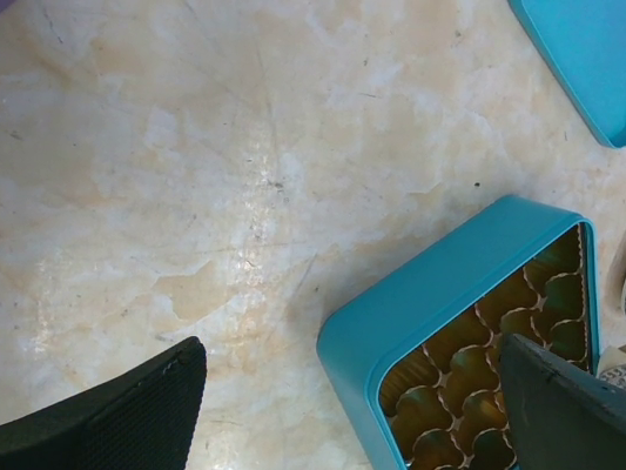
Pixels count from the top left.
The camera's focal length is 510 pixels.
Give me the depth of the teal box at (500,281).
It's roughly 11.4 inches from the lens.

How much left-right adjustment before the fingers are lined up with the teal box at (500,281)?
Looks like 3.3 inches right.

